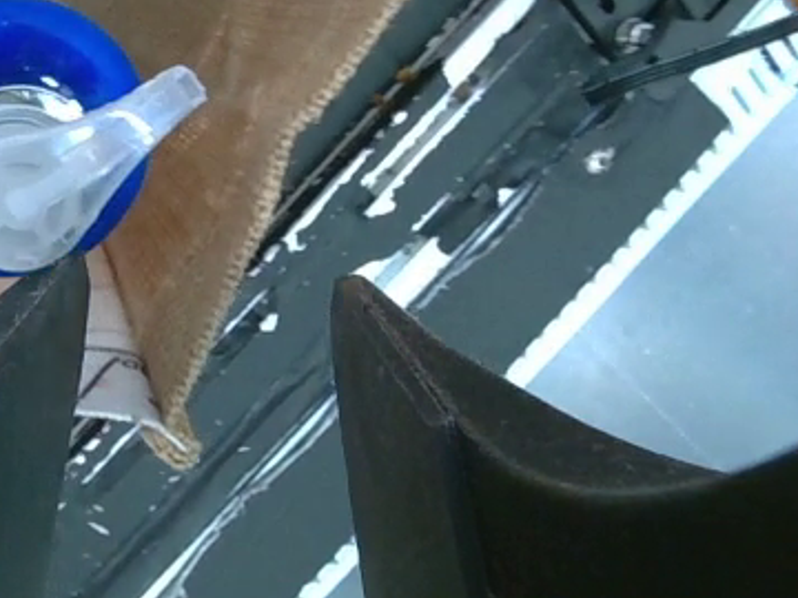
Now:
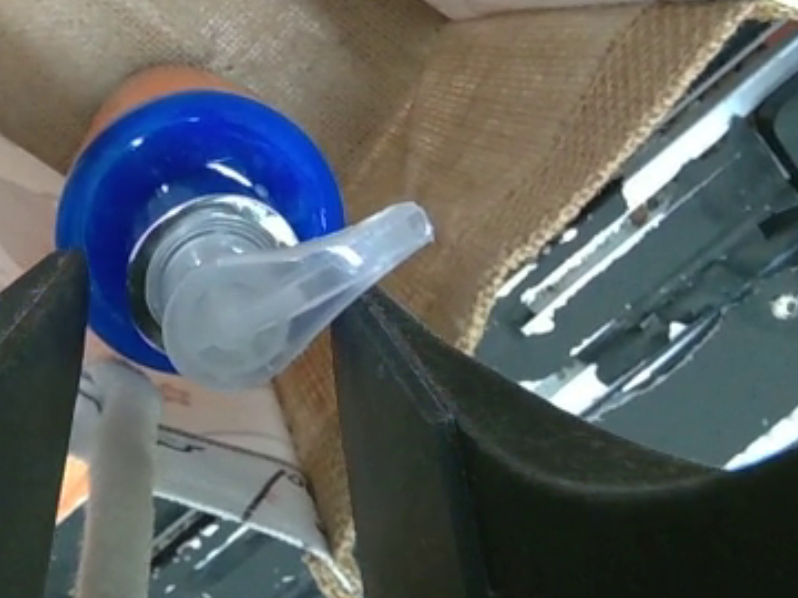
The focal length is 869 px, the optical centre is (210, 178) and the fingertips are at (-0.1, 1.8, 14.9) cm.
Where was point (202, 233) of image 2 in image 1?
out of view
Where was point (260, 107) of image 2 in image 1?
[58, 8]
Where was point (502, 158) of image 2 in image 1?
[301, 38]
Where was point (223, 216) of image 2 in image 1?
[14, 107]
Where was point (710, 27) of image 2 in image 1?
out of view
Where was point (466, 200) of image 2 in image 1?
[268, 80]
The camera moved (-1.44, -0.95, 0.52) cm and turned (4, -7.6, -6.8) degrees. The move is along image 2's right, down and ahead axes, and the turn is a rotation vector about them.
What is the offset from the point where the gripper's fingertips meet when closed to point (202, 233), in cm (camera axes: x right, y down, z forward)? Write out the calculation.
In image 1: out of view, so can't triangulate
Estimated depth ≈ 13.4 cm
Right of the camera = (x - centre x) * depth / focal length = (202 - 210) * 13.4 / 869 = -0.1 cm
Down from the camera = (y - centre y) * depth / focal length = (233 - 178) * 13.4 / 869 = 0.8 cm
Offset = (right, down, depth) - fingertips = (-0.1, 0.8, 13.4) - (-0.1, 1.8, 14.9) = (0.0, -1.0, -1.5) cm
Between the fingers? no
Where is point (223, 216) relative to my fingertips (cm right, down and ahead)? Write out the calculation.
In image 1: (14, 107)
Lens distortion: small
Corrected for the turn = (14, 107) rotated by (-4, 7.6, 6.8) degrees = (139, 153)
Disparity in x = 139 - 223 = -84 px
Pixels from centre = 139 - 210 = -71 px
Depth = (focal length * move right - pixels from centre * move ahead) / disparity = (869 * (-1.44) - (-71) * 0.52) / (-84) = (-1251.36 - (-36.92)) / (-84) = -1214.44 / (-84) = 14.5 cm
Right of the camera = (x - centre x) * depth / focal length = (223 - 210) * 14.5 / 869 = 0.2 cm
Down from the camera = (y - centre y) * depth / focal length = (216 - 178) * 14.5 / 869 = 0.6 cm
Offset = (right, down, depth) - fingertips = (0.2, 0.6, 14.5) - (-0.1, 1.8, 14.9) = (0.3, -1.2, -0.4) cm
Between the fingers? maybe
